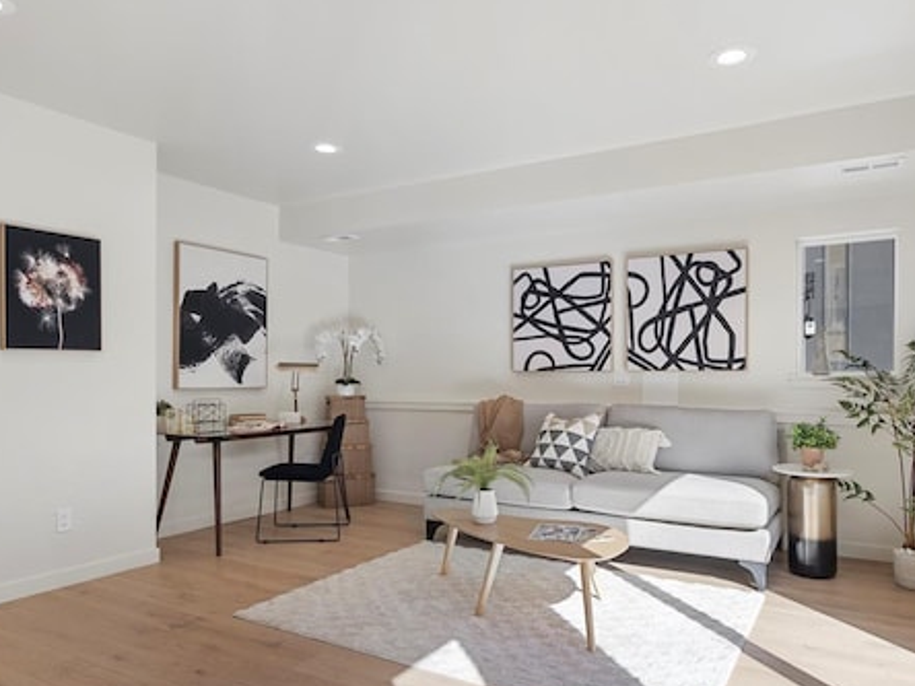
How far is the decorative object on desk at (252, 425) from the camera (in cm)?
470.5
